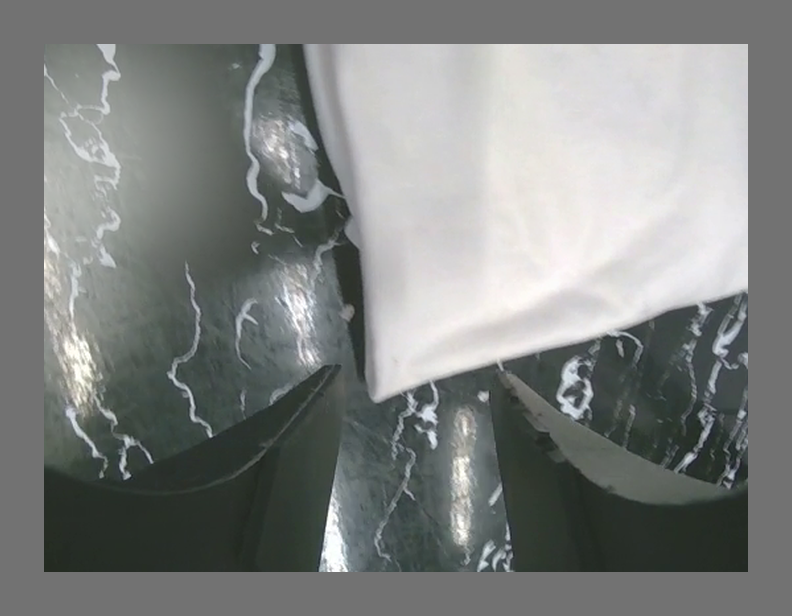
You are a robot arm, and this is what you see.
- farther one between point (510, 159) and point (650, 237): point (650, 237)
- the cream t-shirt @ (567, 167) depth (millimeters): 187
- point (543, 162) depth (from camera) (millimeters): 183
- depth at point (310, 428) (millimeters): 106
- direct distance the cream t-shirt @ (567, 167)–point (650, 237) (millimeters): 56
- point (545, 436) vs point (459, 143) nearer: point (545, 436)
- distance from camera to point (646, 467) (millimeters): 79
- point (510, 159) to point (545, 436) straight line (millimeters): 116
